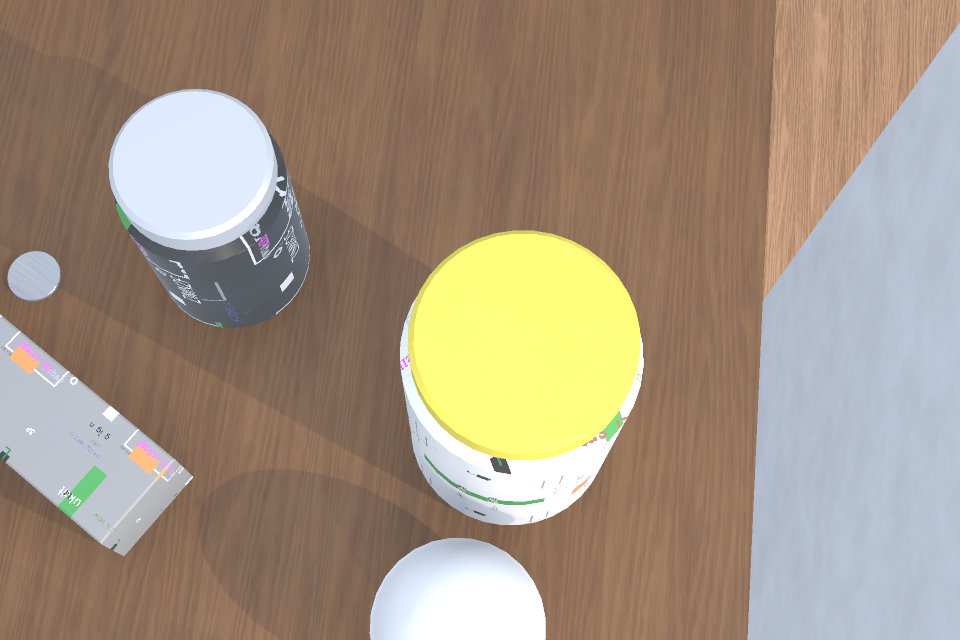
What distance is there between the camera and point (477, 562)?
48.3 cm

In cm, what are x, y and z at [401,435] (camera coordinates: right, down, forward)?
(-3.3, 4.9, 55.6)

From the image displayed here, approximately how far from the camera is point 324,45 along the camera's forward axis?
2.004 ft

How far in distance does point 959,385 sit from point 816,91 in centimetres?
94.2

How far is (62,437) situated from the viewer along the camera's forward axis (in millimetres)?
515

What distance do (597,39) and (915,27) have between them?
1213 mm

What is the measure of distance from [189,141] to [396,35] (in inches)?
6.47

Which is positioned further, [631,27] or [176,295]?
[631,27]

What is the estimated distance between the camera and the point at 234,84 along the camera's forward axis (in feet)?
1.982

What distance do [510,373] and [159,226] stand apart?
0.141m

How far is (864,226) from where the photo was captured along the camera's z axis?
1.039 metres

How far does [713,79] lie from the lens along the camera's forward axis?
609 mm

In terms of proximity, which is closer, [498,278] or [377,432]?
[498,278]

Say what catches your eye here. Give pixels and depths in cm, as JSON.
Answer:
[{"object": "jar", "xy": [211, 206], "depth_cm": 47.1}]

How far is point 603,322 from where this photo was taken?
42.9 cm

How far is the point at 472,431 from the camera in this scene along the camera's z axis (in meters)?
0.418

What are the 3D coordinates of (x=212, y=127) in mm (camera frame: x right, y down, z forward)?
(-98, -70, 480)

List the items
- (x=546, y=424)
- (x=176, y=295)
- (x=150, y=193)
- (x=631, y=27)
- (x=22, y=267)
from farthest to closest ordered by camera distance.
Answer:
(x=631, y=27), (x=22, y=267), (x=176, y=295), (x=150, y=193), (x=546, y=424)
